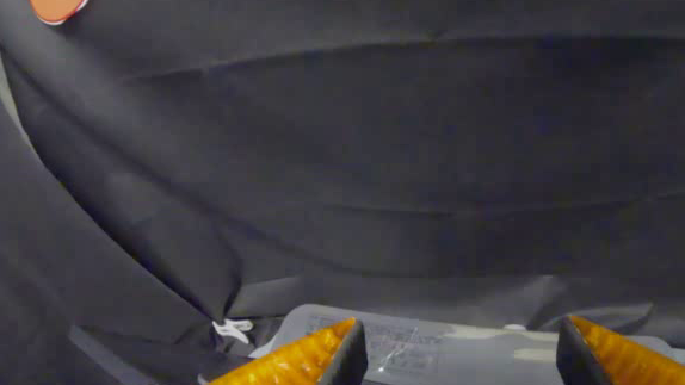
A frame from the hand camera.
<question>Quick one: the surface at 615,130 or the surface at 302,174, which is farther out from the camera?</question>
<answer>The surface at 302,174</answer>
<question>Camera-wise, the surface at 397,147 or the surface at 153,185, which is closer?</question>
<answer>The surface at 397,147</answer>
<question>please estimate depth for the surface at 205,61
Measure in centimeters.</question>
<answer>Roughly 39.4 cm</answer>
<question>what depth is the surface at 480,185 at
Measure in centimeters.</question>
<answer>Roughly 39.6 cm</answer>
